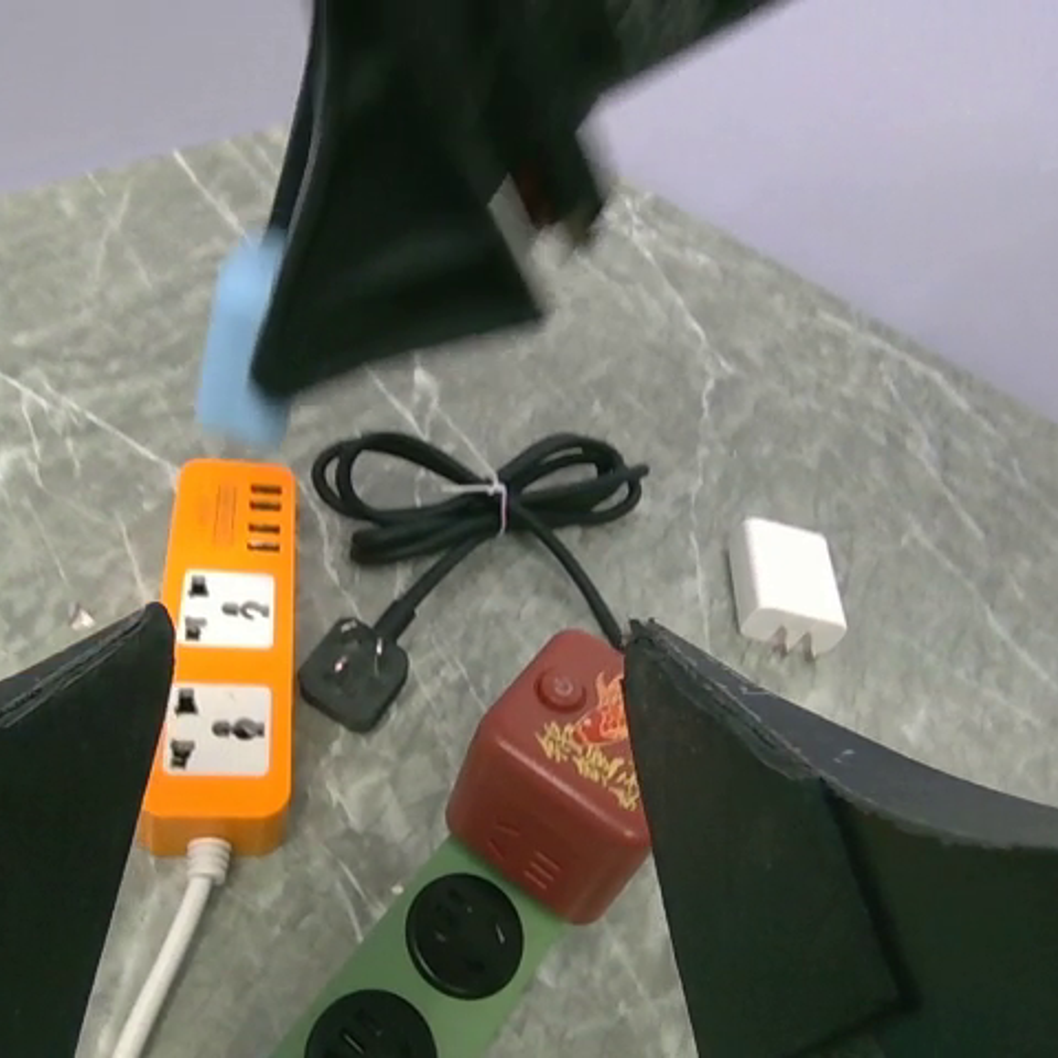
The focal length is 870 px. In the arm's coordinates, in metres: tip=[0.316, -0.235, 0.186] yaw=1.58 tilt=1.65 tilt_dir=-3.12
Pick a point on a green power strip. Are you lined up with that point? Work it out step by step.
Green power strip: pixel (463, 1026)
Spot straight below the gripper: (300, 966)
Error right in the image ~ 0.047 m
Error up in the image ~ -0.021 m
Image right, in the arm's axes = (cos(yaw), sin(yaw)) = (cos(1.58), sin(1.58)) = (-0.009, 1.000)
Image up, in the arm's axes = (-sin(yaw), cos(yaw)) = (-1.000, -0.009)
Move = error right * image right + error up * image up = 0.047 * (-0.009, 1.000) + (-0.021) * (-1.000, -0.009) = (0.021, 0.047) m
Target = tip + move = (0.316, -0.235) + (0.021, 0.047) = (0.337, -0.188) m
Distance to move = sqrt(0.021**2 + 0.047**2) = 0.051 m
Lined up (within 0.02 m)? 0.051 >= 0.02, so no
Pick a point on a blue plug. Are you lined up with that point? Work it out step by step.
Blue plug: pixel (234, 408)
Spot straight below the gripper: (300, 966)
Error right in the image ~ -0.042 m
Error up in the image ~ 0.097 m
Image right, in the arm's axes = (cos(yaw), sin(yaw)) = (cos(1.58), sin(1.58)) = (-0.009, 1.000)
Image up, in the arm's axes = (-sin(yaw), cos(yaw)) = (-1.000, -0.009)
Move = error right * image right + error up * image up = -0.042 * (-0.009, 1.000) + 0.097 * (-1.000, -0.009) = (-0.097, -0.043) m
Target = tip + move = (0.316, -0.235) + (-0.097, -0.043) = (0.219, -0.278) m
Distance to move = sqrt((-0.097)**2 + (-0.043)**2) = 0.106 m
Lined up (within 0.02 m)? 0.106 >= 0.02, so no
